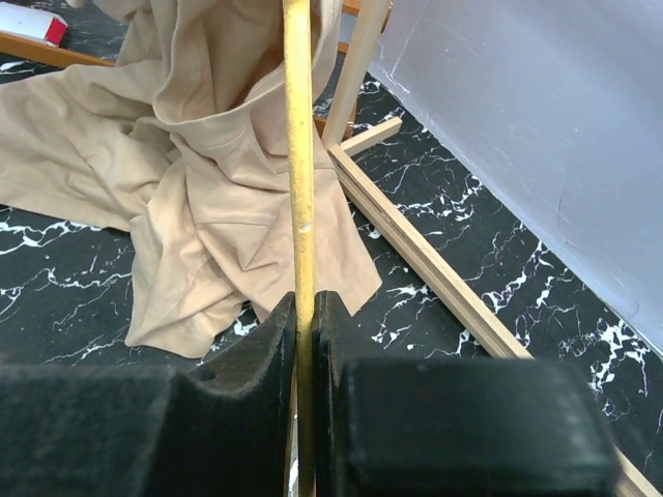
What distance separates the point at <233, 229> from the camera? Roughly is fine.
Answer: The range from the camera to the point at <233, 229> is 362 mm.
What distance separates the point at <221, 216> from the point at <26, 38>? Roughly is fine.
Answer: The point at <26, 38> lies at a distance from the point at <221, 216> of about 356 mm.
Is the point at <213, 105> in excess of 500 mm from the lens? Reply YES or NO.
Answer: NO.
Could you tell me how far apart the point at <167, 233> and the point at <179, 261> really are? Roughly is fine.
Answer: The distance from the point at <167, 233> to the point at <179, 261> is 27 mm.
Checking: how far is the point at <16, 265> from my camera right now? Roughly is fine.
Answer: The picture puts the point at <16, 265> at a depth of 375 mm.
Estimate depth: the point at <221, 216>. Roughly is fine.
Answer: The distance between the lens and the point at <221, 216> is 357 mm.
Hey, which is nearer the camera, the point at <167, 233> or the point at <26, 38>?
Answer: For the point at <167, 233> versus the point at <26, 38>, closer to the camera is the point at <167, 233>.
